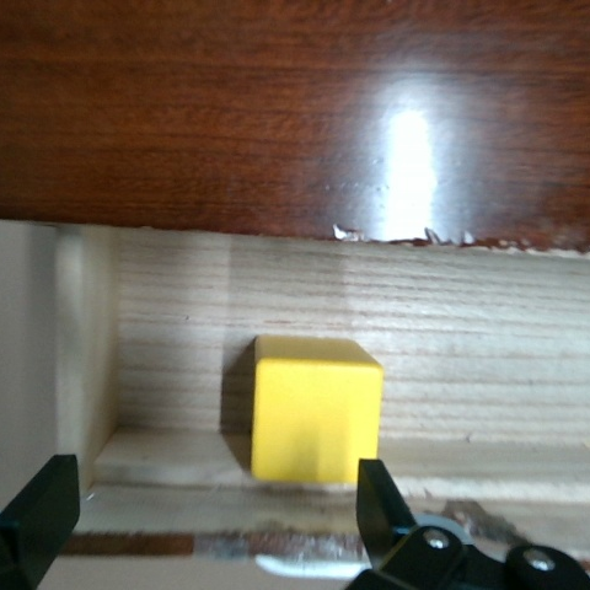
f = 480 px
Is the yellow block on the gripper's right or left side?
Right.

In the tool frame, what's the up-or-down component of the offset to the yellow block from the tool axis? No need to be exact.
Up 2 cm.

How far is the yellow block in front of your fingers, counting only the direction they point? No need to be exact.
About 2 cm.

